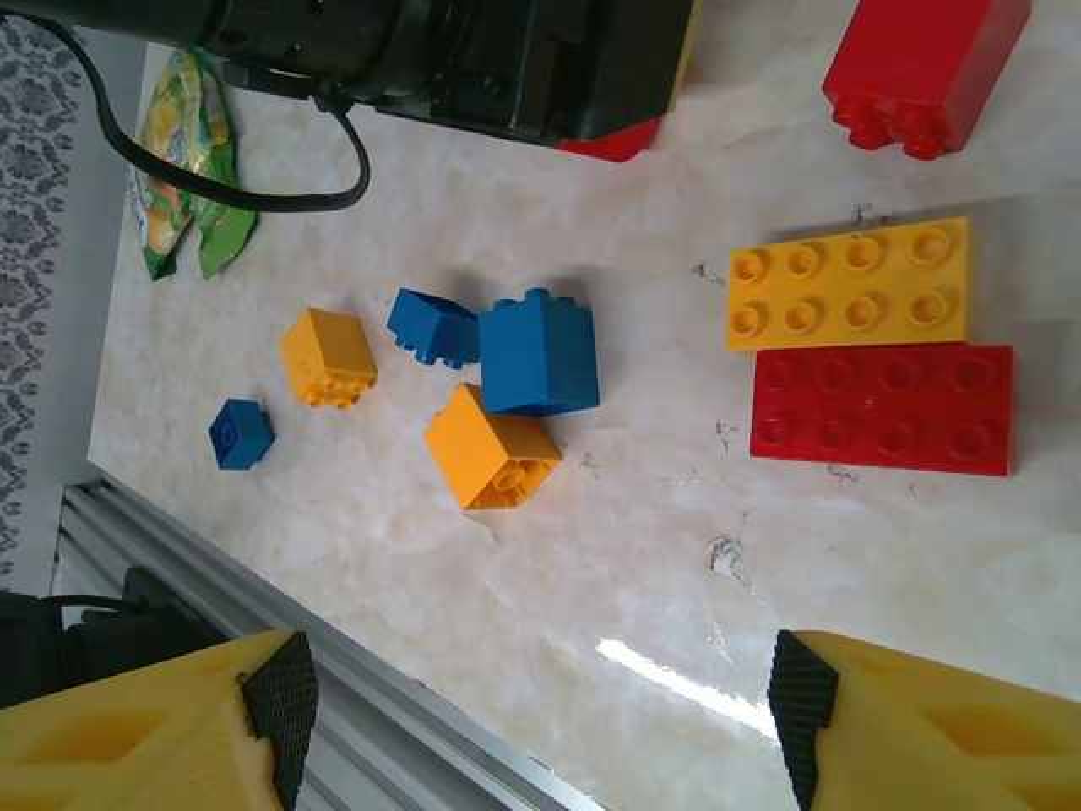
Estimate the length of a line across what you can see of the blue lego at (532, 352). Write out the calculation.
Physical span: about 4.3 cm
Edges: (482, 355), (595, 350)
Apparent span = sqrt((595 - 482)^2 + (355 - 350)^2) = 113 px
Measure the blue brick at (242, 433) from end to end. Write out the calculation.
Physical span: about 4.2 cm
Edges: (242, 401), (242, 468)
Apparent span = 468 - 401 = 67 px
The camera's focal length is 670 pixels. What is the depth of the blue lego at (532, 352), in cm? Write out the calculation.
Distance from the camera = focal length * physical span / apparent span = 670 * 4.3 / 113 = 25.5 cm
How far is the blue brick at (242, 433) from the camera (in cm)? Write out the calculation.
Distance from the camera = focal length * physical span / apparent span = 670 * 4.2 / 67 = 42.0 cm
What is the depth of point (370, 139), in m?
0.37
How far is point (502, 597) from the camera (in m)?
0.28
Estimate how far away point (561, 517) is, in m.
0.26
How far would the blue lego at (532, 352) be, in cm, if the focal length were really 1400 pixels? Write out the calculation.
Distance from the camera = focal length * physical span / apparent span = 1400 * 4.3 / 113 = 53.3 cm
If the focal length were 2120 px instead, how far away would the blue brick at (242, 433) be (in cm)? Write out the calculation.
Distance from the camera = focal length * physical span / apparent span = 2120 * 4.2 / 67 = 132.9 cm
